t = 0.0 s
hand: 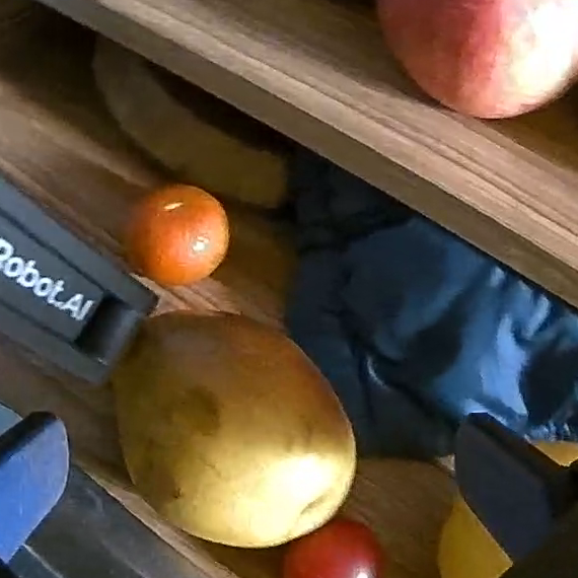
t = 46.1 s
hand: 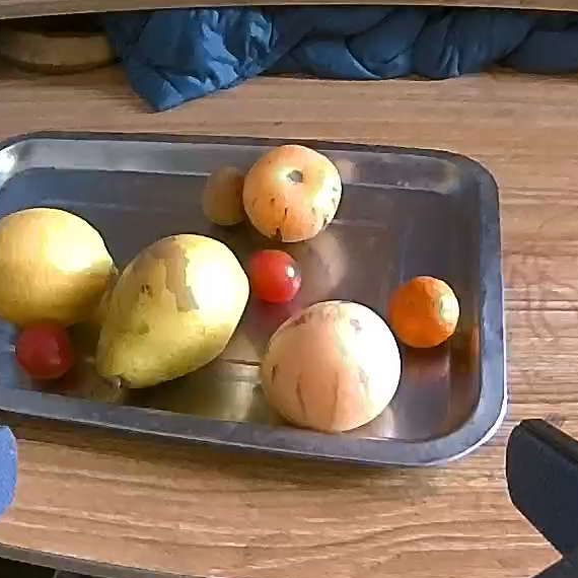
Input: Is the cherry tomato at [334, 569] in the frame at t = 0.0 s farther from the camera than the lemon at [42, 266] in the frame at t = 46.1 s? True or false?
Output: false
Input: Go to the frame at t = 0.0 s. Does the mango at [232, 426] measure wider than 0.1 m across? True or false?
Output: false
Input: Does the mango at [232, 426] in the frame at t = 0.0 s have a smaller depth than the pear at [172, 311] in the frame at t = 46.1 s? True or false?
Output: true
